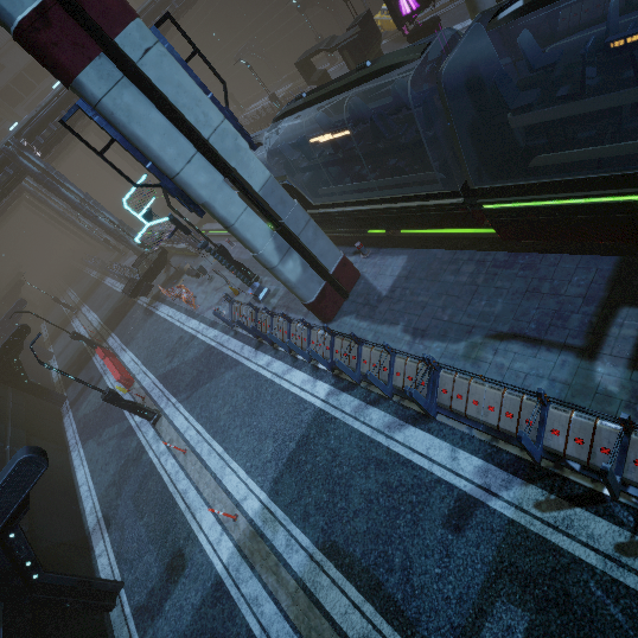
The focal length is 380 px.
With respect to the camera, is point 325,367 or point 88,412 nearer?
point 325,367

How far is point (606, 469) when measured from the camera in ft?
17.6

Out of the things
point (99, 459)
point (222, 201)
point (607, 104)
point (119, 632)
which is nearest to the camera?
point (607, 104)

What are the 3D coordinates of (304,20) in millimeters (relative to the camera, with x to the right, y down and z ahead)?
(-1413, -28955, 36739)

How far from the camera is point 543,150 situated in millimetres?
9454

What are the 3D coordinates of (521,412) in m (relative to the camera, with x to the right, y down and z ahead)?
(3.85, 1.77, 7.16)

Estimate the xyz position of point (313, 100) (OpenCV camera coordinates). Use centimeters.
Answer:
(-15, -647, 1119)

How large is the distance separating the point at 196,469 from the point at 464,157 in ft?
41.1

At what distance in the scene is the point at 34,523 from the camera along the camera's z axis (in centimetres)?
1396

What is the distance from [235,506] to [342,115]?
2322 cm

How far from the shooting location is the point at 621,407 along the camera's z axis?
672 cm

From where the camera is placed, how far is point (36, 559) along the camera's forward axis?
1052cm

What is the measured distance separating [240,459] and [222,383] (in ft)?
12.8

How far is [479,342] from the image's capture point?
9.21 metres

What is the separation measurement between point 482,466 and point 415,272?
6.27 m

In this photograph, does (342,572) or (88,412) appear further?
(88,412)

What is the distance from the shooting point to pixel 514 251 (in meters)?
11.1

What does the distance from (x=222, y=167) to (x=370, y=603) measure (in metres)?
10.4

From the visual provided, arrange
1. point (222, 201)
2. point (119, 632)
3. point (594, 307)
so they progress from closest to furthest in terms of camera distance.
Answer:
point (594, 307), point (222, 201), point (119, 632)

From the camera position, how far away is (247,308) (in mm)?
15919

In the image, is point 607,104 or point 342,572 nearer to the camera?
point 607,104

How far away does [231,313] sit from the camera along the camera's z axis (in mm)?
17031

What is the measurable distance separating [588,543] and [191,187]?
1080 centimetres
